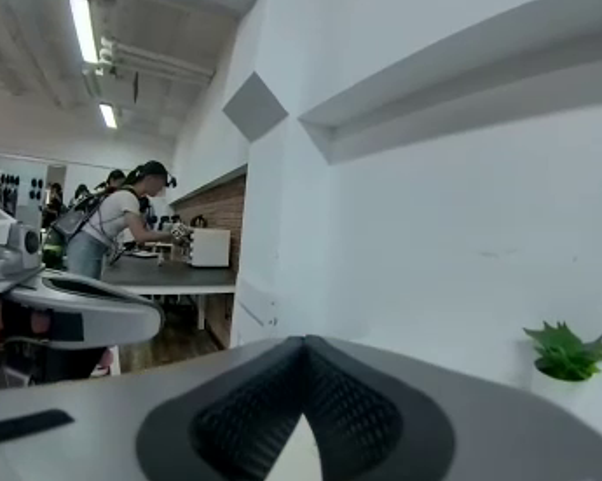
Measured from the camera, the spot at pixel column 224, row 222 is 2.13 metres away.
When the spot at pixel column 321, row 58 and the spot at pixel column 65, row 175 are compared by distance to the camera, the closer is the spot at pixel column 321, row 58.
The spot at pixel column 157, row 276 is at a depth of 1.43 metres.
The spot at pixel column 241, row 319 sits 1.09 metres from the camera.
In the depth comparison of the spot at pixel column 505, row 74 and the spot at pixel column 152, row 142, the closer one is the spot at pixel column 505, row 74.
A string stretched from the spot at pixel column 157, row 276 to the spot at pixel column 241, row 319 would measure 0.68 metres.
